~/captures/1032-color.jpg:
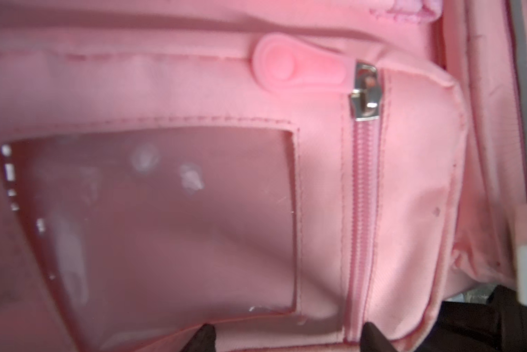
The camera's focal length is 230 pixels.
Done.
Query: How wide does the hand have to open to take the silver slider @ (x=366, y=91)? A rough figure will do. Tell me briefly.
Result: About 1 centimetre.
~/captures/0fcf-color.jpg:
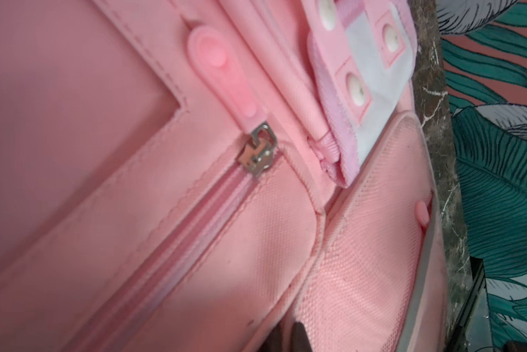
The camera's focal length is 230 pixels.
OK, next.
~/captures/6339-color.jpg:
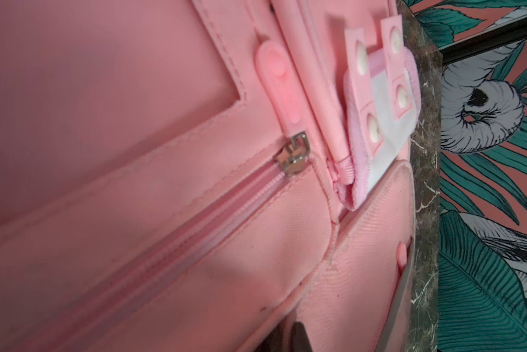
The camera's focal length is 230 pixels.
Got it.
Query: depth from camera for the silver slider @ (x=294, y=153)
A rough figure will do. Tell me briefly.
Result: Somewhere near 9 centimetres.
